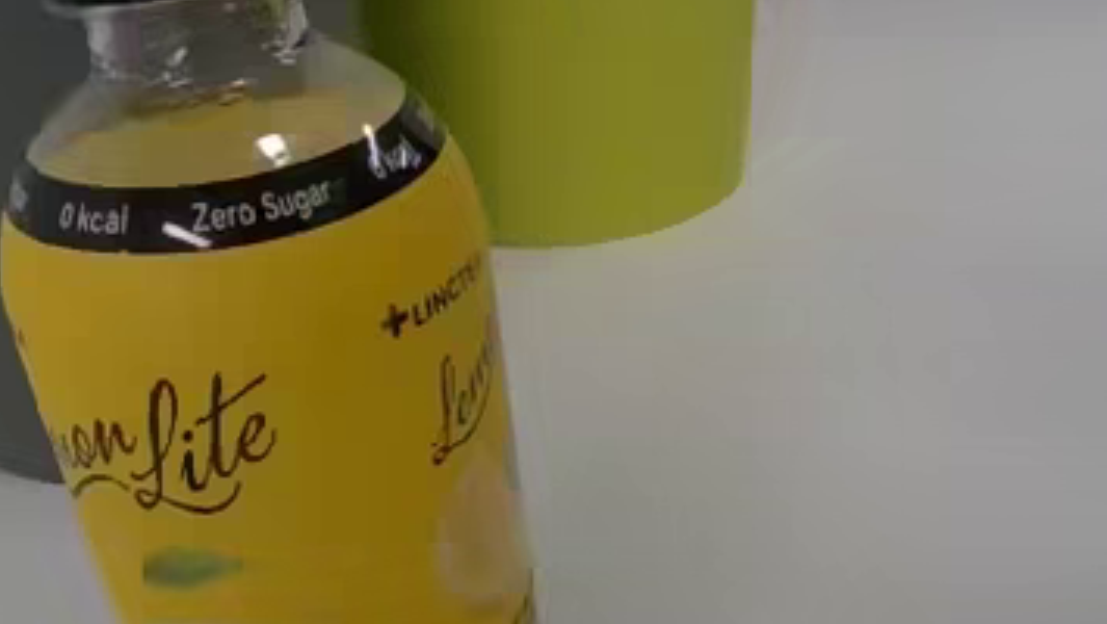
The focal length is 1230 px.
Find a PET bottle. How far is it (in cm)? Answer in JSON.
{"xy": [282, 466], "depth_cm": 14.4}
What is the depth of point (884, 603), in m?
0.307
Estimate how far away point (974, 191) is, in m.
0.515
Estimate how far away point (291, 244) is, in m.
0.134
